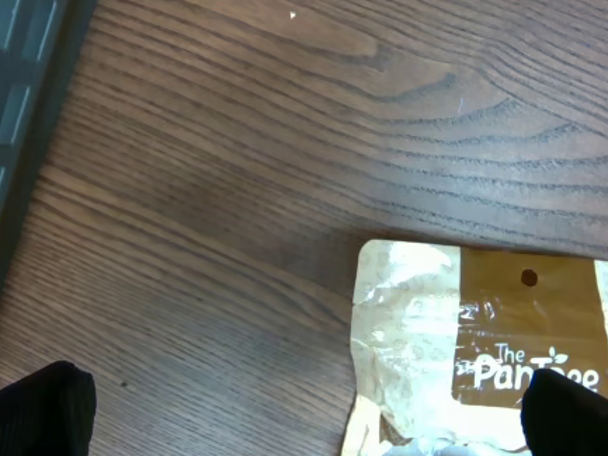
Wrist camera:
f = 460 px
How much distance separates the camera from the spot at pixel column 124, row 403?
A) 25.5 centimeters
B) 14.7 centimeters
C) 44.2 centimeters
A)
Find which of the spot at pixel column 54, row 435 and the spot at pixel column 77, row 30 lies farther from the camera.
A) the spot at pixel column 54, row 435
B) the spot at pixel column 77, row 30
B)
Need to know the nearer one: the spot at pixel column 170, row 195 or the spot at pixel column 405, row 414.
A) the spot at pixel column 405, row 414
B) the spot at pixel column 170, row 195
A)
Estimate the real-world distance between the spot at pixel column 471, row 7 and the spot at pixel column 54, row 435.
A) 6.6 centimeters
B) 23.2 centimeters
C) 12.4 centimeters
B)
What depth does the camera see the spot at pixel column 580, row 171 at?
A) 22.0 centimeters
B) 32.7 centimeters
A)
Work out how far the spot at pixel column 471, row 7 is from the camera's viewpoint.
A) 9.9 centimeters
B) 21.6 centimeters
B)
